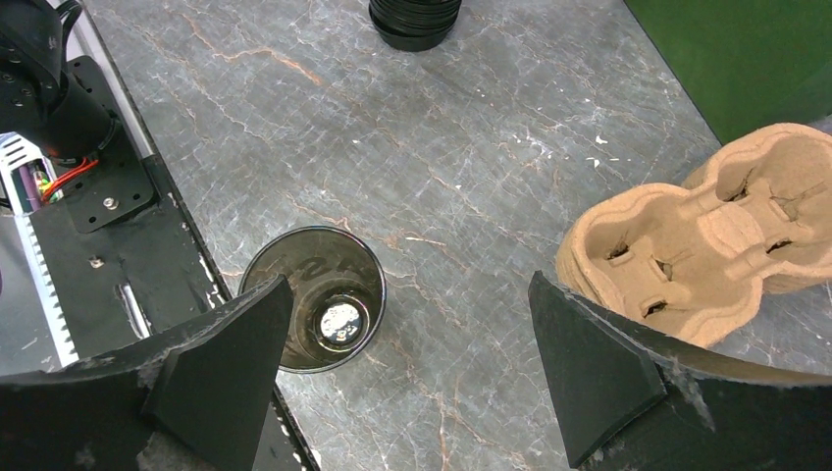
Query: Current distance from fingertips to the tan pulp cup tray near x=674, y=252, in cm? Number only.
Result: 23.7
